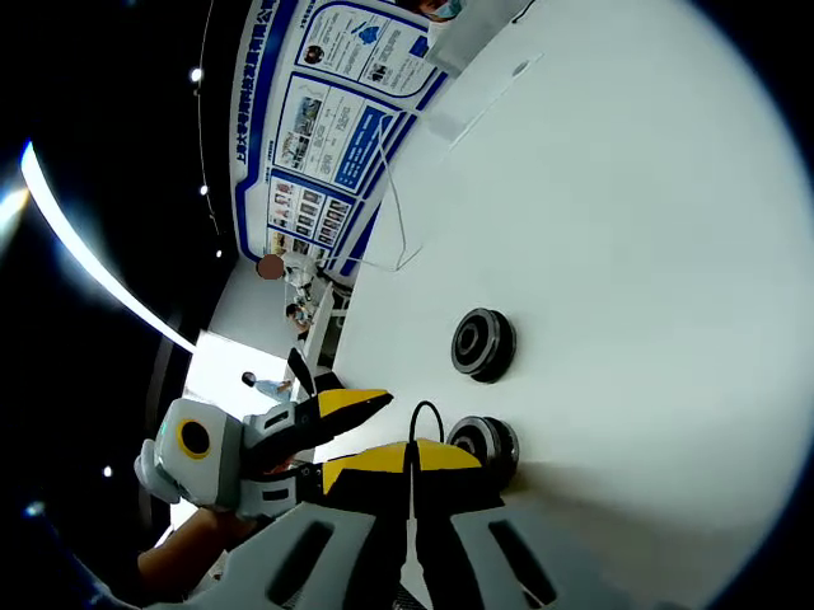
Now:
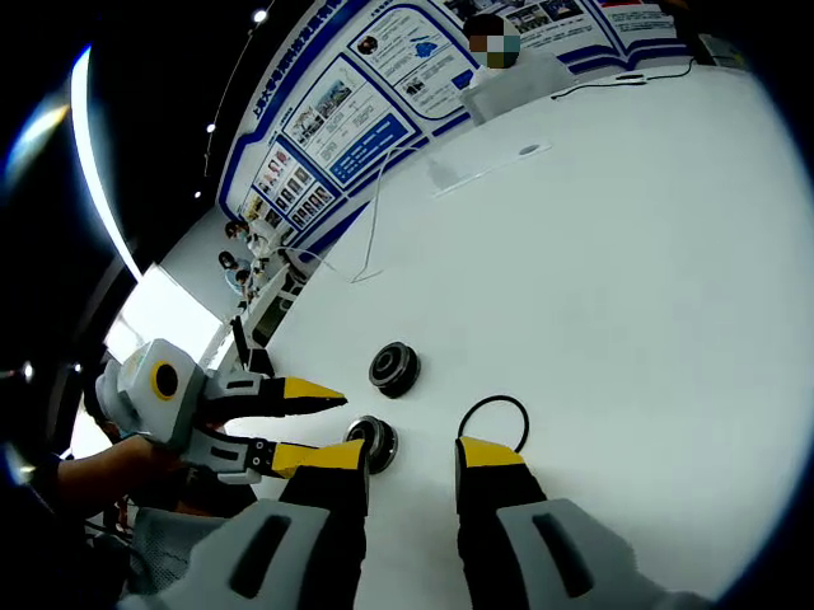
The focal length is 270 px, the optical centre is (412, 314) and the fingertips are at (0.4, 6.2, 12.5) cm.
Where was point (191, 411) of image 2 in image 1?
[235, 463]
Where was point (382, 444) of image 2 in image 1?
[500, 446]
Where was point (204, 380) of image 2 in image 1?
[241, 429]
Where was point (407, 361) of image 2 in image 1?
[498, 328]
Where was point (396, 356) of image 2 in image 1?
[481, 327]
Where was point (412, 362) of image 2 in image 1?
[504, 328]
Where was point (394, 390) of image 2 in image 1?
[493, 372]
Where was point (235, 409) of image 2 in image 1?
[285, 448]
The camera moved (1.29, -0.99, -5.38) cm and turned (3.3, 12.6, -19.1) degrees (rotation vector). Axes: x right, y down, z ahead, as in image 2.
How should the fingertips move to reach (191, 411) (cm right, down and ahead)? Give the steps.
Match in image 1: (235, 463)
Lens distortion: too large to triangulate
Depth by eye ~ 14.3 cm
Right of the camera ~ -16.8 cm
Down from the camera ~ 7.3 cm
Offset = (right, down, depth) - fingertips = (-16.8, 7.3, 14.3) - (0.4, 6.2, 12.5) = (-17.2, 1.1, 1.8) cm
Is that point where the fingertips would close? no
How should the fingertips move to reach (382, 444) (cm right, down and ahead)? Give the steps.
Match in image 1: (500, 446)
Lens distortion: too large to triangulate
Depth by eye ~ 16.6 cm
Right of the camera ~ -2.0 cm
Down from the camera ~ 8.7 cm
Offset = (right, down, depth) - fingertips = (-2.0, 8.7, 16.6) - (0.4, 6.2, 12.5) = (-2.4, 2.5, 4.1) cm
Is that point where the fingertips would close? no
